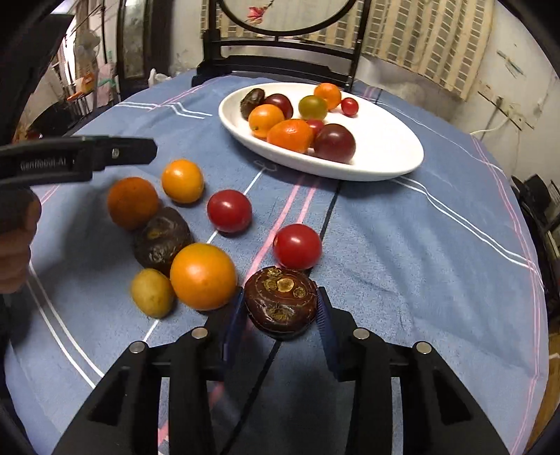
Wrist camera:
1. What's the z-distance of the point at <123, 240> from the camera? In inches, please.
approximately 5.4 inches
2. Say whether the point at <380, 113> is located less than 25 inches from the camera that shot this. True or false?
true
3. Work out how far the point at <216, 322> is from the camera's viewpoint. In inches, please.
approximately 3.4 inches
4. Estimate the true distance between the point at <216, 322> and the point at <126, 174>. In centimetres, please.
approximately 19.7 centimetres
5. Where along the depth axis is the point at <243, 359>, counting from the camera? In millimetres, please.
approximately 104 millimetres
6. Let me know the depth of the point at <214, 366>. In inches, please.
approximately 2.5 inches
